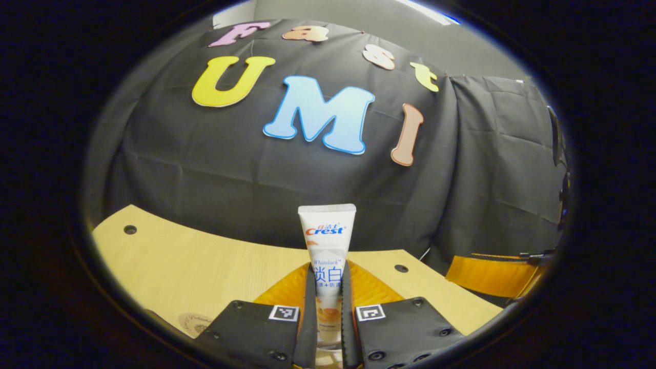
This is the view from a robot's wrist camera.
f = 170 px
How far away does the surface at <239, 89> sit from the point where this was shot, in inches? I'd say 20.4 inches.
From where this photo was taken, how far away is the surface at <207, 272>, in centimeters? The camera is 24.6 centimeters from the surface at <207, 272>.
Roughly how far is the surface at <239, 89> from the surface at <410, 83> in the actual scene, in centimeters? They're about 94.5 centimeters apart.
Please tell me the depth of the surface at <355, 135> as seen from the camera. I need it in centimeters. Depth: 67.1 centimeters.
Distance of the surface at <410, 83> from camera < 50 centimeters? nope
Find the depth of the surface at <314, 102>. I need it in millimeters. About 614 millimeters from the camera.
